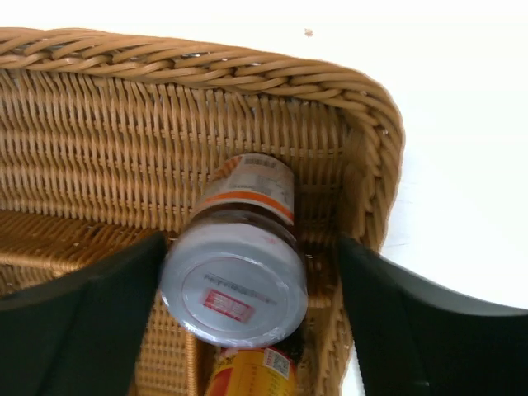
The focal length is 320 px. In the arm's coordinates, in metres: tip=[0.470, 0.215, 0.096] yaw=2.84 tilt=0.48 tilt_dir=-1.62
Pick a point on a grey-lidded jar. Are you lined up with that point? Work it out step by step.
Grey-lidded jar: at (235, 280)
Going straight down, the gripper lands at: (250, 238)
Error right in the picture ≈ -0.002 m
Error up in the picture ≈ -0.005 m
Picture right, in the arm's axes = (cos(yaw), sin(yaw)) = (cos(2.84), sin(2.84)) = (-0.955, 0.297)
Picture up, in the arm's axes = (-sin(yaw), cos(yaw)) = (-0.297, -0.955)
Move = error right · picture right + error up · picture up = -0.002 · (-0.955, 0.297) + (-0.005) · (-0.297, -0.955) = (0.003, 0.004) m
Target = tip + move = (0.470, 0.215) + (0.003, 0.004) = (0.473, 0.219) m
Distance to move = √(0.003² + 0.004²) = 0.005 m
Lined up (within 0.02 m)? 0.005 < 0.02, so yes
